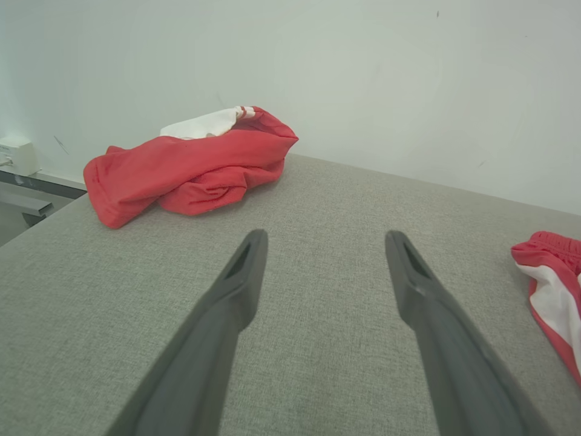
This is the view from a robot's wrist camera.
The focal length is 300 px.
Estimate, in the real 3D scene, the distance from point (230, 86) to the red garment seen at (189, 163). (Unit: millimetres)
409 mm.

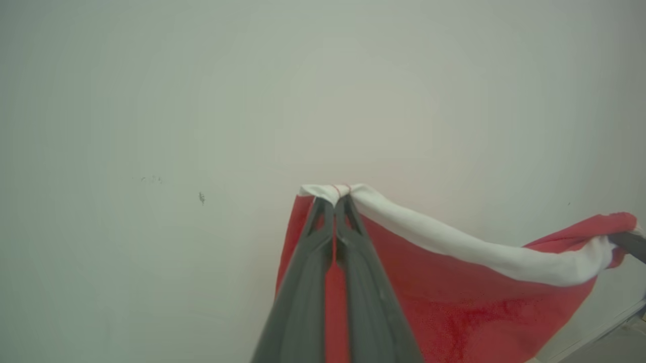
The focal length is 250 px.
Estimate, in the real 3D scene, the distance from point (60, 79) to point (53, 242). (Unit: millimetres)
114 mm.

